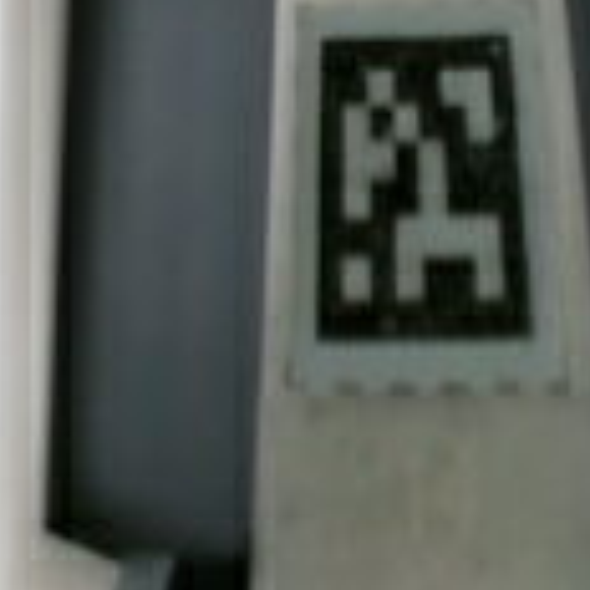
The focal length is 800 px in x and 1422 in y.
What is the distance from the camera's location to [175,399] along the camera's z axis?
0.726ft

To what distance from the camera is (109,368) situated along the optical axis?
0.22 meters

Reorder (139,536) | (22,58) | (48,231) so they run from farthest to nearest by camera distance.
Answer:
1. (139,536)
2. (48,231)
3. (22,58)

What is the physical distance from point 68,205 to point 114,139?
0.02m

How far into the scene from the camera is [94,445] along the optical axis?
0.756 feet

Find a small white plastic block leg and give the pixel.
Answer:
(424,389)

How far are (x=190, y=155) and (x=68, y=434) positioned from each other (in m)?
0.06

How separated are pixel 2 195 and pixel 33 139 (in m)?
0.01

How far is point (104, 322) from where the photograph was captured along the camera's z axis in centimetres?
21.9

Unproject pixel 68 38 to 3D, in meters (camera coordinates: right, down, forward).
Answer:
(-0.055, -0.035, 0.198)

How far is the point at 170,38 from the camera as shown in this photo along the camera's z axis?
192mm

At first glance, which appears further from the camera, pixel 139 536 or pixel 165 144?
pixel 139 536

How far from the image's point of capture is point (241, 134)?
19.6 centimetres

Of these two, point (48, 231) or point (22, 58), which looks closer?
point (22, 58)

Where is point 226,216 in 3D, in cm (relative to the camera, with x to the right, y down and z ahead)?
(-1.7, -1.1, 20.3)

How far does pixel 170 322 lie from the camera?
21.5cm

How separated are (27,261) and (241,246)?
5.2 centimetres

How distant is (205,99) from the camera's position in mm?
195
